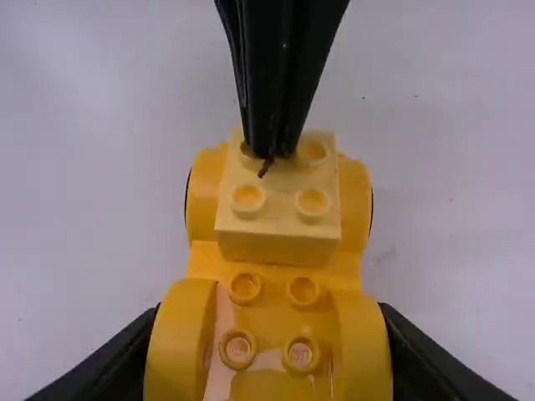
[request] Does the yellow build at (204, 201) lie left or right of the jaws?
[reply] left
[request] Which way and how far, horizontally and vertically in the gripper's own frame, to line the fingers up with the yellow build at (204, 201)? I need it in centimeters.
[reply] 1.9 left; 3.2 up
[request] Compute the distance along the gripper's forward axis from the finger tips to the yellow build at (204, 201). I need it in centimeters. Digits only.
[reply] 1.5
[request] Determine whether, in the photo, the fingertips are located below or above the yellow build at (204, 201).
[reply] below
